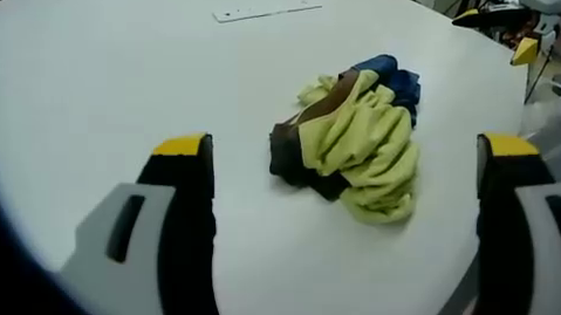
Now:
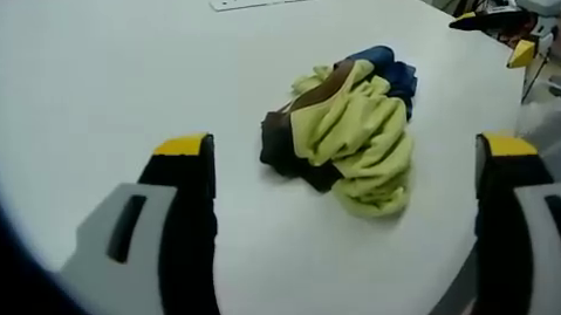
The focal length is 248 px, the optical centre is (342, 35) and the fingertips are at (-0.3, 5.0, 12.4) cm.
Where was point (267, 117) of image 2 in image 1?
[275, 129]
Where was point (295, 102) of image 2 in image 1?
[303, 114]
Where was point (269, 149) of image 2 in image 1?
[278, 161]
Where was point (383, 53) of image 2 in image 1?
[387, 62]
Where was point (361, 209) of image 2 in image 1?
[369, 216]
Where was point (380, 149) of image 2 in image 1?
[386, 158]
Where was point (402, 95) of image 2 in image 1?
[406, 103]
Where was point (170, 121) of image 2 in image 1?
[170, 124]
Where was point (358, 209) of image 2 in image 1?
[367, 216]
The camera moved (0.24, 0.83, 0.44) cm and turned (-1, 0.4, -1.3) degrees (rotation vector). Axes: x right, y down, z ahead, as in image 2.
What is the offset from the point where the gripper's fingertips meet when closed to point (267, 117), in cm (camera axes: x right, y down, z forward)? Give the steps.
Match in image 1: (275, 129)
Lens distortion: small
Without the rotation = (275, 129) rotated by (1, -0.4, 1.3) degrees = (272, 123)
Parallax in y = 123 - 117 = 6 px, too small to triangulate
Estimated depth ≈ 25.5 cm
Right of the camera ≈ -8.3 cm
Down from the camera ≈ 9.1 cm
Offset = (right, down, depth) - fingertips = (-8.3, 9.1, 25.5) - (-0.3, 5.0, 12.4) = (-8.0, 4.1, 13.1) cm
Between the fingers? no
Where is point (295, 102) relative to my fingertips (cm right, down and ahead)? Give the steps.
Match in image 1: (303, 114)
Lens distortion: small
Without the rotation = (303, 114) rotated by (1, -0.4, 1.3) degrees = (300, 108)
Parallax in y = 108 - 102 = 6 px, too small to triangulate
Estimated depth ≈ 25.5 cm
Right of the camera ≈ -5.0 cm
Down from the camera ≈ 7.2 cm
Offset = (right, down, depth) - fingertips = (-5.0, 7.2, 25.5) - (-0.3, 5.0, 12.4) = (-4.7, 2.2, 13.1) cm
Between the fingers? no
